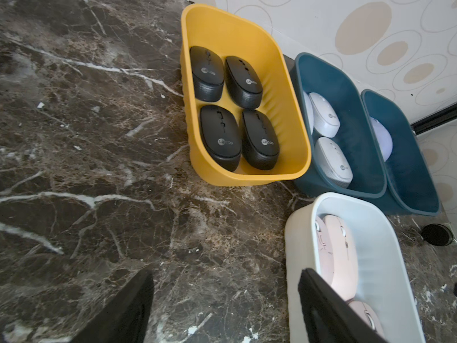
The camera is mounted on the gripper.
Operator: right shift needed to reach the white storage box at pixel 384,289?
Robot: Yes.
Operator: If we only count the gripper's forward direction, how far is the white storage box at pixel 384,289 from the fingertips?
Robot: In the pointing direction, the distance still to close between the jaws and the white storage box at pixel 384,289 is 4.3 inches.
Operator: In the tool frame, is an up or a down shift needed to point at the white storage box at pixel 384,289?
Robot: In the gripper's own frame, pointing straight at the white storage box at pixel 384,289 requires the gripper to move down.
